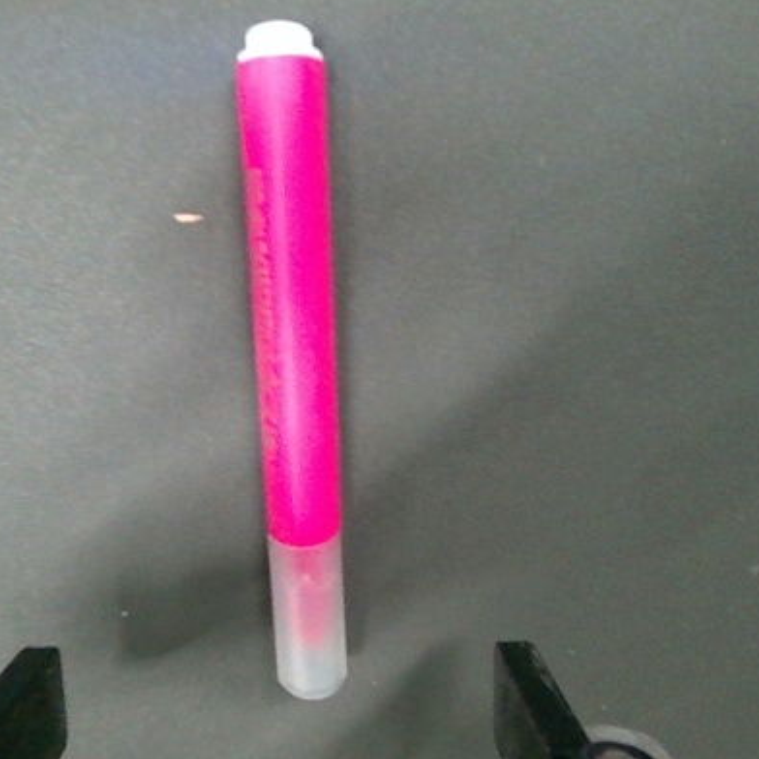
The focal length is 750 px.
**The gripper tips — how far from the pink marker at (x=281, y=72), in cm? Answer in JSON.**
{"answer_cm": 12.7}

